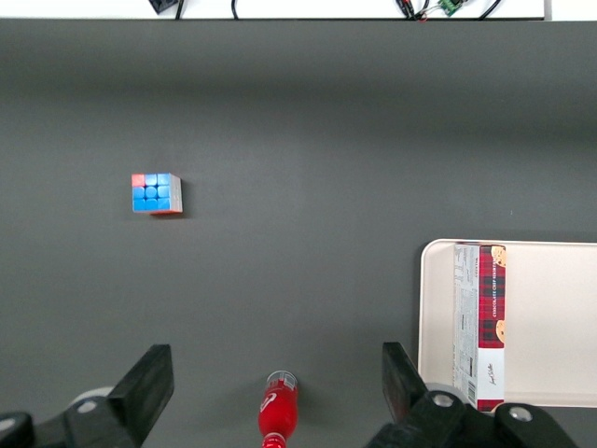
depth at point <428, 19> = 600 mm
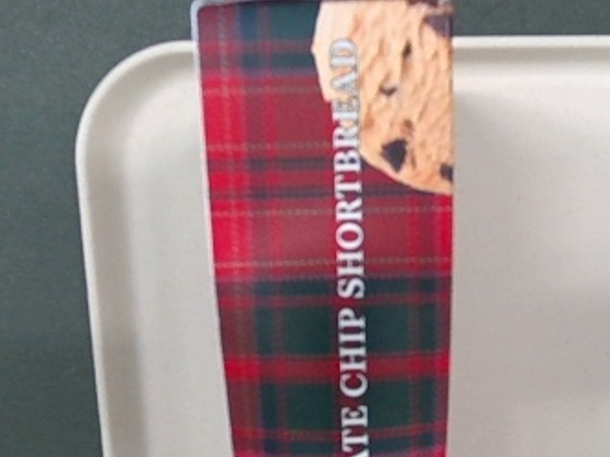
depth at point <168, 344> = 229 mm
